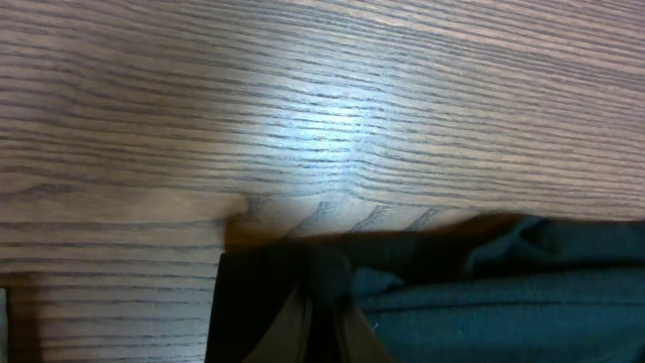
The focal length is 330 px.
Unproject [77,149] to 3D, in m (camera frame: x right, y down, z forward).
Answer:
(-0.104, -0.014, 0.136)

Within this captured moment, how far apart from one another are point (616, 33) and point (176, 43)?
0.241 m

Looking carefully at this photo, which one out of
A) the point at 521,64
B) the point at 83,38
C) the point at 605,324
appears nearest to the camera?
the point at 83,38

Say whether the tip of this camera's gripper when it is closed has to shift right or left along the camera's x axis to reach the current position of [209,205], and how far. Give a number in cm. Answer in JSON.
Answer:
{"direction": "left", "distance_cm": 5.2}

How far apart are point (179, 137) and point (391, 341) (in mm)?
154

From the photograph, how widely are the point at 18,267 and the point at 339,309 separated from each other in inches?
5.80

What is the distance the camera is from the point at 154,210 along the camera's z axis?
0.482 feet

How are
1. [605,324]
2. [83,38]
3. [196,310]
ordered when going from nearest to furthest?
[83,38] → [196,310] → [605,324]

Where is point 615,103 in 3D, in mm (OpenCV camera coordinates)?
(178, -48, 198)

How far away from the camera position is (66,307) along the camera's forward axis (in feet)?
0.475

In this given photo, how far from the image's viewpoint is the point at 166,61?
13.9 centimetres

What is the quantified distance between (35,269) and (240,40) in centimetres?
13.3

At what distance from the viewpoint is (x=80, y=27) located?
13.0 cm

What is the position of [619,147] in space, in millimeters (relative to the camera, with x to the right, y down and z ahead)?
(186, -22, 204)

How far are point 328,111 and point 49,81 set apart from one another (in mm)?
116

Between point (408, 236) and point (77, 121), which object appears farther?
point (408, 236)

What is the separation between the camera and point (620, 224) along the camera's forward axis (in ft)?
0.697

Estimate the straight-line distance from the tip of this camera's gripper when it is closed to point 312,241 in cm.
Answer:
7.2

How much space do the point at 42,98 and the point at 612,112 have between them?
298mm

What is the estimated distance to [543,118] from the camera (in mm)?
187

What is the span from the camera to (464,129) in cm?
17.7

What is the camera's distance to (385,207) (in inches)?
6.82

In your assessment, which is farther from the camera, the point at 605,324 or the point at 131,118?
the point at 605,324

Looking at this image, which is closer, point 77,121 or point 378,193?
point 77,121

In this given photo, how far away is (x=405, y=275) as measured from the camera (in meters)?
0.182

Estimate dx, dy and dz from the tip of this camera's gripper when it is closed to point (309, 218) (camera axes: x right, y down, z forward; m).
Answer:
(-0.006, -0.016, 0.069)

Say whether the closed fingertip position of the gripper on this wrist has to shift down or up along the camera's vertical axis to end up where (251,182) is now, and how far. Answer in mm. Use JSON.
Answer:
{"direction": "up", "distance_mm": 34}
